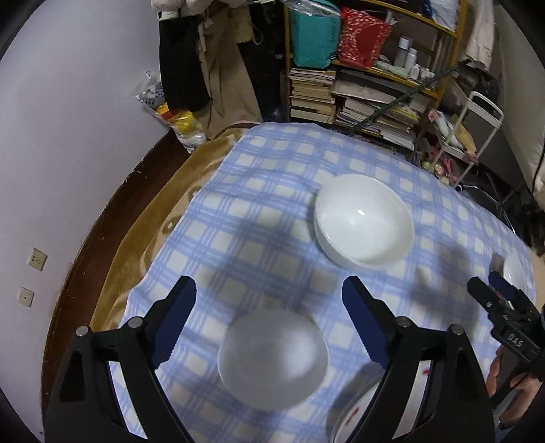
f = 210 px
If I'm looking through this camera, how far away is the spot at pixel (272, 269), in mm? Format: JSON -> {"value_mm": 265}
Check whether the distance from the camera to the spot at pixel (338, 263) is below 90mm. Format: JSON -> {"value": false}
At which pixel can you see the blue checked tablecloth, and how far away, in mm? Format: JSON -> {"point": [258, 211], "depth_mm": 308}
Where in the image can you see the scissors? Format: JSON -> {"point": null}
